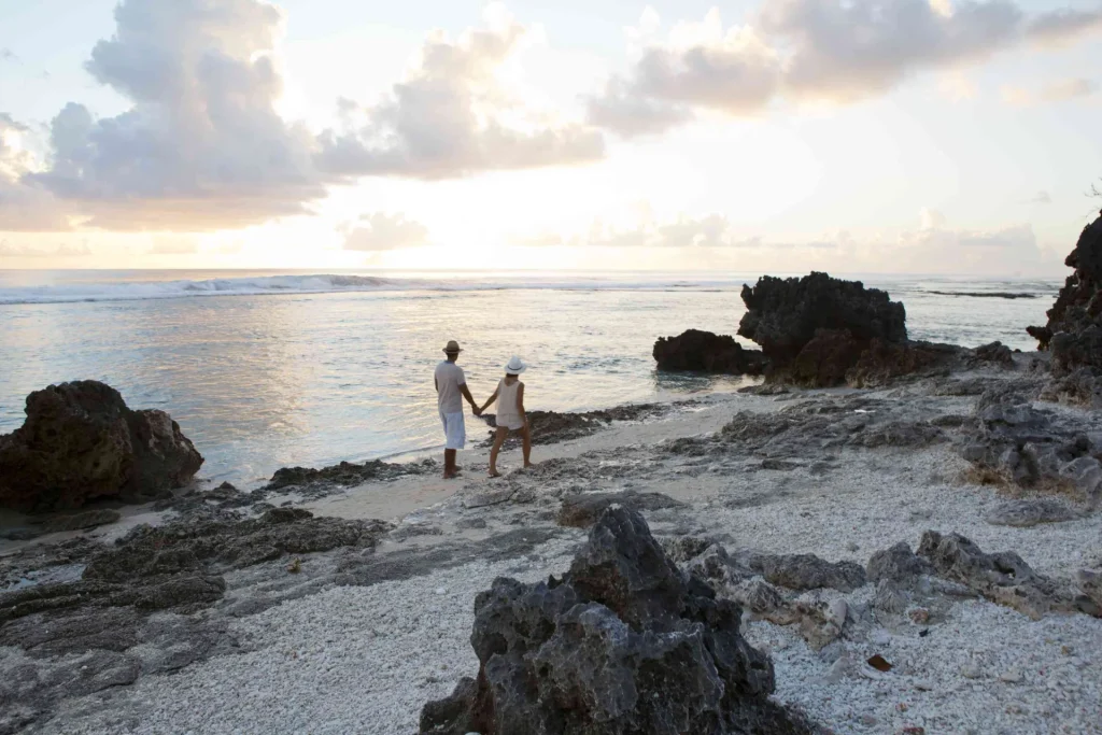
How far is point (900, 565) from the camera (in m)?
4.316
